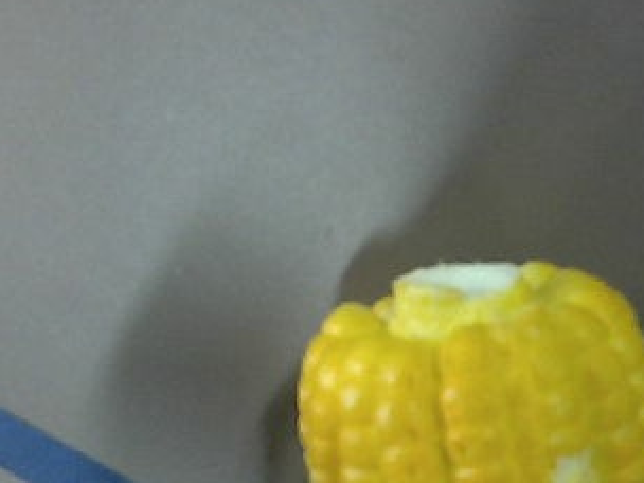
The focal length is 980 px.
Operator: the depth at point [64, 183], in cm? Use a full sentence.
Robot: From the viewpoint of this photo, point [64, 183] is 16.7cm away.
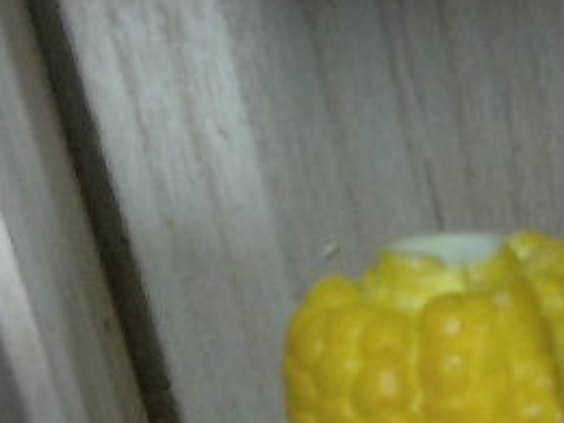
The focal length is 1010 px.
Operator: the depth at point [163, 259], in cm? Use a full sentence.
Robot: From the viewpoint of this photo, point [163, 259] is 17.8cm away.
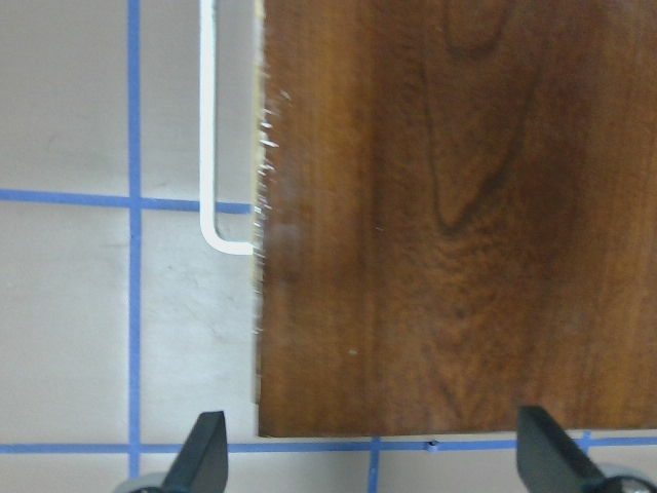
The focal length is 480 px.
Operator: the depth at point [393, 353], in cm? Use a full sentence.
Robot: From the viewpoint of this photo, point [393, 353] is 26.0cm away.
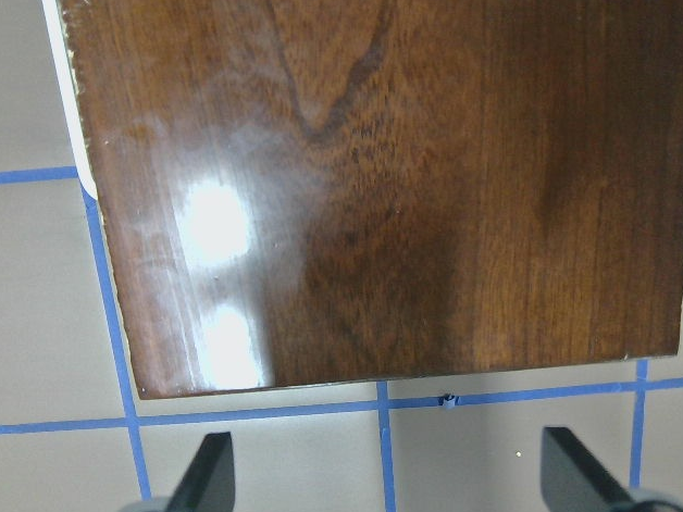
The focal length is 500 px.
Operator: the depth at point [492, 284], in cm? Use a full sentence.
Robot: From the viewpoint of this photo, point [492, 284] is 22.7cm away.
